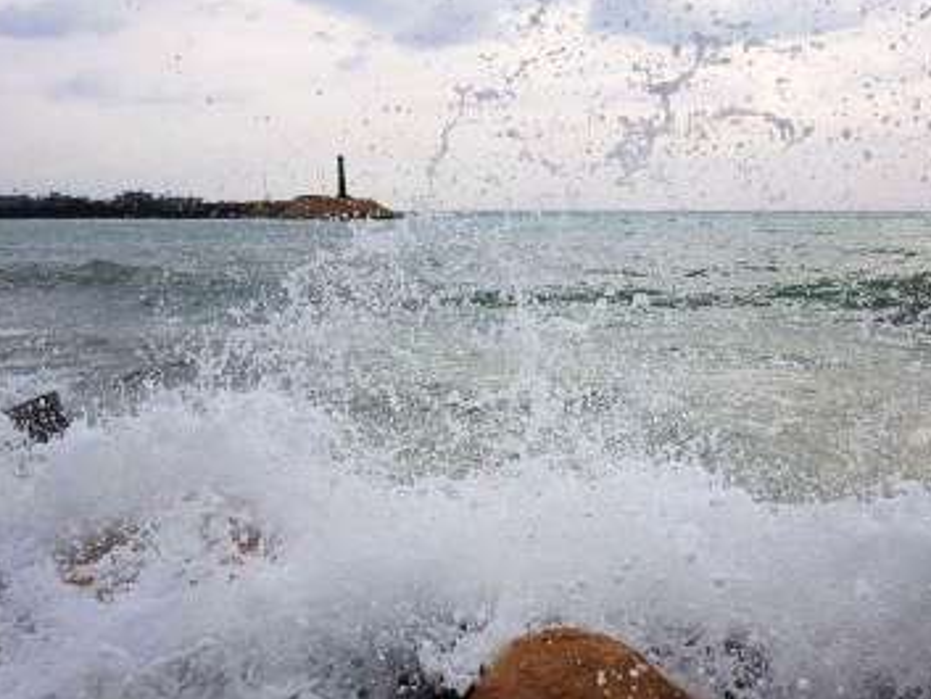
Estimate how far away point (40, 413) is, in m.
5.773
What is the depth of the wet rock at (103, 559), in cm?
376.2
